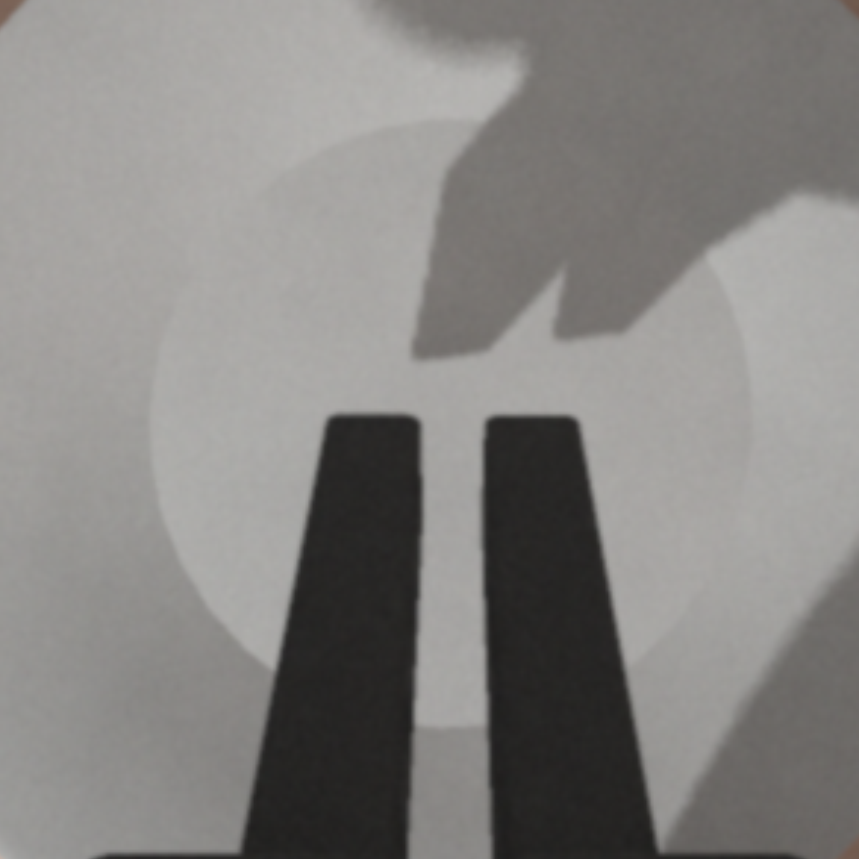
Question: Distance from the jaw tips to the plate at pixel <451, 251> along the approach axis? I need it in inches. Digits only.
Answer: 1.6

Question: Still short of pixel <822, 475> after the jaws advance 1.3 in straight ahead? (Y/N)
Answer: N.

Question: How far is it from the fingertips to pixel <698, 598>? I need it in inches. Digits only.
Answer: 2.4

Question: Camera view: pixel <822, 475> left or right of the gripper?
Answer: right

